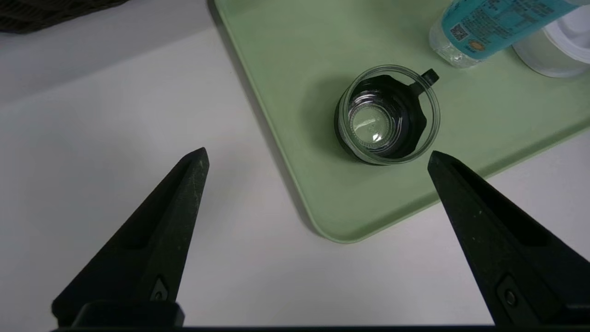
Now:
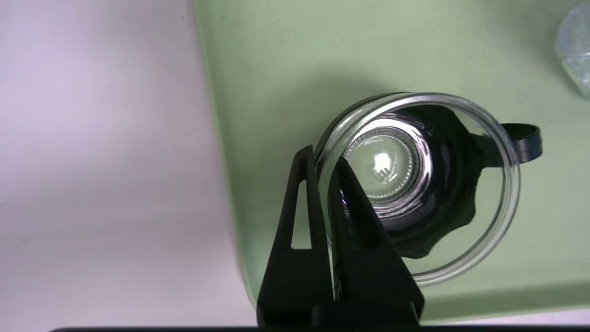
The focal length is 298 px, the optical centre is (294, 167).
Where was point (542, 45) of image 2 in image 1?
[425, 46]
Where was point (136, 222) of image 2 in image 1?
[224, 205]
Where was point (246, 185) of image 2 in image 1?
[291, 159]
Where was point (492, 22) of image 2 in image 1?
[397, 39]
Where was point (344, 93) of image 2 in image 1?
[333, 92]
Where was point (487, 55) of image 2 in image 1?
[401, 55]
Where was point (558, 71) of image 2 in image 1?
[437, 56]
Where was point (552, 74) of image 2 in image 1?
[435, 58]
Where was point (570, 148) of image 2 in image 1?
[458, 93]
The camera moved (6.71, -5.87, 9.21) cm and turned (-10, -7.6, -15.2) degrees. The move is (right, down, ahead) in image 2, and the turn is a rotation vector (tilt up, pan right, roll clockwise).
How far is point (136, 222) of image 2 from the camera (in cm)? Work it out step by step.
Match in image 1: (224, 205)
Lens distortion: small
Corrected for the turn = (224, 205) rotated by (10, 7.6, 15.2) degrees = (264, 139)
Shift in x = 264 − 136 = 128 px
Pixels from centre = 264 − 294 = -30 px
Depth = (focal length × move right − pixels from centre × move ahead) ÷ shift = (298 × 6.71 − (-30) × 9.21) ÷ 128 = (1999.58 − (-276.3)) ÷ 128 = 2275.88 ÷ 128 = 17.8 cm
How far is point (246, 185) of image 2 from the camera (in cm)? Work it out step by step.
Match in image 1: (291, 159)
Lens distortion: small
Corrected for the turn = (291, 159) rotated by (10, 7.6, 15.2) degrees = (340, 111)
Shift in x = 340 − 246 = 94 px
Pixels from centre = 340 − 294 = 46 px
Depth = (focal length × move right − pixels from centre × move ahead) ÷ shift = (298 × 6.71 − 46 × 9.21) ÷ 94 = (1999.58 − 423.66) ÷ 94 = 1575.92 ÷ 94 = 16.8 cm
